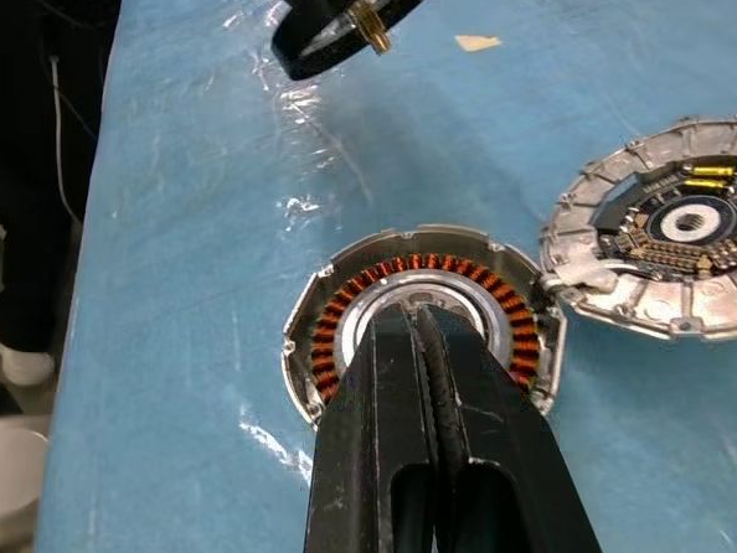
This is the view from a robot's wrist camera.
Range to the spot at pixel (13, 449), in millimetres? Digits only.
301
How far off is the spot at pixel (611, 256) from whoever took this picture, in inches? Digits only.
6.3
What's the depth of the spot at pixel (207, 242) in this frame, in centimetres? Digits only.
24.5
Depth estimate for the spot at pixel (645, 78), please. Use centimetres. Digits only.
26.6
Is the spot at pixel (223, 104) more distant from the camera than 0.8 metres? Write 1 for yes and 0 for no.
0
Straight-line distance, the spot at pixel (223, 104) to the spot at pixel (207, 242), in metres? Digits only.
0.126
